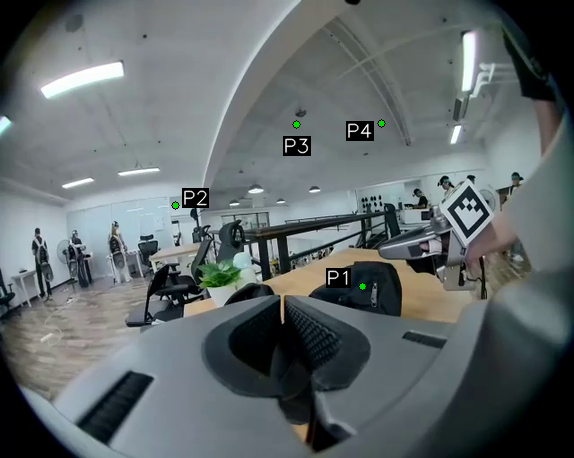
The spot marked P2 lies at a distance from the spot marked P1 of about 6.16 meters.
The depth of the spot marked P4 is 3.12 meters.
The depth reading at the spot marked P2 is 4.38 meters.
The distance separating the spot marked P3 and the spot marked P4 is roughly 2.78 meters.
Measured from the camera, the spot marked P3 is 3.37 meters away.
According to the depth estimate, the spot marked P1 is 0.24 meters from the camera.
